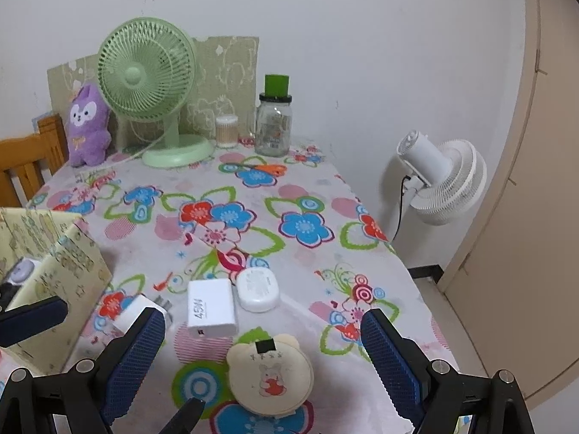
Question: Do you know how wide the white oval case is? I need it in centimeters. Roughly is fine. Number only.
Answer: 4

Question: How much is the distance from the cotton-swab tub at (227,130) to the green lid at (277,85)? I need it in centimeters. Roughly is fine. Number only.
Answer: 17

Question: Compare the depth of the purple plush toy and the white fan at (442,175). Which is farther?
Answer: white fan

Question: Work out how far the green desk fan at (153,88) is from the white fan at (442,175). I need it in centimeters. Roughly is fine. Number only.
Answer: 73

